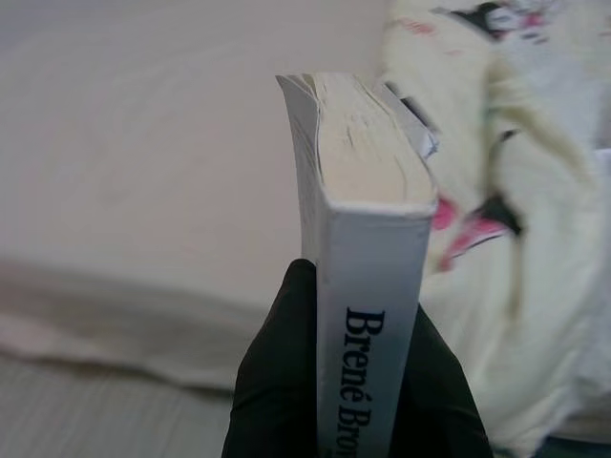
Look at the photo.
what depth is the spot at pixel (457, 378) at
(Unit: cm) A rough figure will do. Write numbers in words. six centimetres
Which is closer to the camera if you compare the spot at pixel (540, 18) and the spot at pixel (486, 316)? the spot at pixel (486, 316)
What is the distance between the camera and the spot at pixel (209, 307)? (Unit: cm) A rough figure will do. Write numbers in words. forty-eight centimetres
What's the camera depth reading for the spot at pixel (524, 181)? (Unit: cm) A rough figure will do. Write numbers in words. thirty-six centimetres
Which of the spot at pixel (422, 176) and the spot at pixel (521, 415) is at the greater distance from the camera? the spot at pixel (521, 415)
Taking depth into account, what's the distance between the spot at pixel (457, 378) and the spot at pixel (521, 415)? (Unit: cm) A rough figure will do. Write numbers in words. thirty-one centimetres
